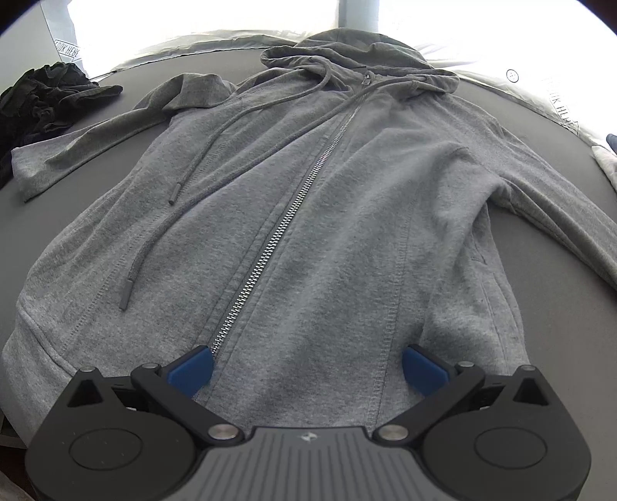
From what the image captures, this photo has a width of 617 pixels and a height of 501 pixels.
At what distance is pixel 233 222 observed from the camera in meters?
0.18

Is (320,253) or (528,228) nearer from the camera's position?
(320,253)

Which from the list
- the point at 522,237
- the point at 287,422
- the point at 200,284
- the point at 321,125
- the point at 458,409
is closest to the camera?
the point at 458,409

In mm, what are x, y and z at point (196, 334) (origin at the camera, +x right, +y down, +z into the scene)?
(-61, 29, 148)

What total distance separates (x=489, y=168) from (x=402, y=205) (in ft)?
0.41

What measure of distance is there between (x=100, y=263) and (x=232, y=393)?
0.448ft

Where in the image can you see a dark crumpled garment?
(42, 104)

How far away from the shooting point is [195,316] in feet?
0.50

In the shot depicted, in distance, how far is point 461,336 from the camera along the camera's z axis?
0.407 feet

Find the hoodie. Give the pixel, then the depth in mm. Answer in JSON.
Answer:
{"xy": [308, 216], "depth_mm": 184}

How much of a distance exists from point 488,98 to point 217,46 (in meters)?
0.57

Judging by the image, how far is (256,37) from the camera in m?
0.44

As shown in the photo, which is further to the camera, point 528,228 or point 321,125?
point 321,125

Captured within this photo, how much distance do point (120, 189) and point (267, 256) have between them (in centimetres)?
15.1

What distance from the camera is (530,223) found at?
0.20m

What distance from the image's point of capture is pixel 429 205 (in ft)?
0.62

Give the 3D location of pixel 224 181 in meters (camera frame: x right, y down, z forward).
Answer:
(-0.063, -0.076, 0.205)

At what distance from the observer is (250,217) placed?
0.611 ft

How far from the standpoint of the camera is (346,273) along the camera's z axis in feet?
0.51
